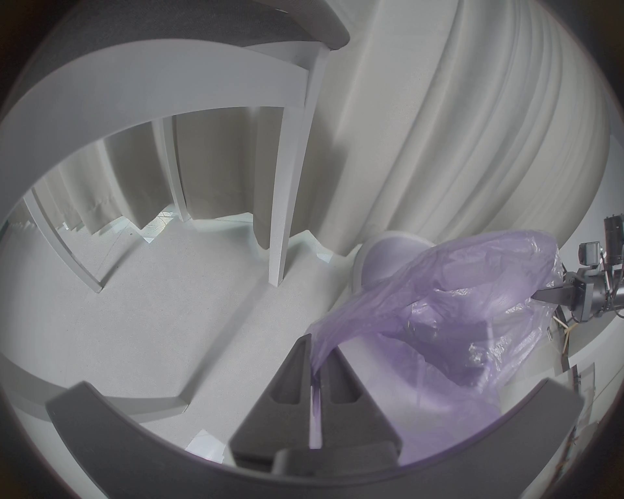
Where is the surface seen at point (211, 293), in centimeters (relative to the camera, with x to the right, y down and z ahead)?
(-22.6, 9.6, 33.7)

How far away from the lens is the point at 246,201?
456 mm

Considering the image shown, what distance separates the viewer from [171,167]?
0.315 meters

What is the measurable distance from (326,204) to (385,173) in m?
0.165

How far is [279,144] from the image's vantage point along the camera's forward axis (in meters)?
0.168

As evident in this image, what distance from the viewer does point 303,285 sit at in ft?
1.327

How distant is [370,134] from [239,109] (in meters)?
0.275

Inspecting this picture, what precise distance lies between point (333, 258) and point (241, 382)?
0.385 m

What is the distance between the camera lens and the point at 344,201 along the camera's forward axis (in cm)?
38.1

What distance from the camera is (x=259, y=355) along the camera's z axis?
0.925 ft

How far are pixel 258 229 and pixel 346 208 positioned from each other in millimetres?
217

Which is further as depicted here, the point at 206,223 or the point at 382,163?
the point at 206,223

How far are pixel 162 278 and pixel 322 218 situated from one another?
17.38 inches

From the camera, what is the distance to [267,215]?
352 millimetres

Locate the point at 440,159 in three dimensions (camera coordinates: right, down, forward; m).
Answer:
(0.271, -0.191, 0.270)

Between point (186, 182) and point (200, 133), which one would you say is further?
point (186, 182)

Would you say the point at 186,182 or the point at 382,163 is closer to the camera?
the point at 382,163

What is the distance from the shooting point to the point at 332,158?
340 millimetres

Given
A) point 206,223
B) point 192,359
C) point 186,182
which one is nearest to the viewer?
point 192,359

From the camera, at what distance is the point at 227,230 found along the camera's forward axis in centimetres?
47.1

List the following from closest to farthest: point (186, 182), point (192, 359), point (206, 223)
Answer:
point (192, 359), point (186, 182), point (206, 223)

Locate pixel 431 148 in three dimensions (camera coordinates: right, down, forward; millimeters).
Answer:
(257, -218, 276)

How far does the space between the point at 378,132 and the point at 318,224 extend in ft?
0.896
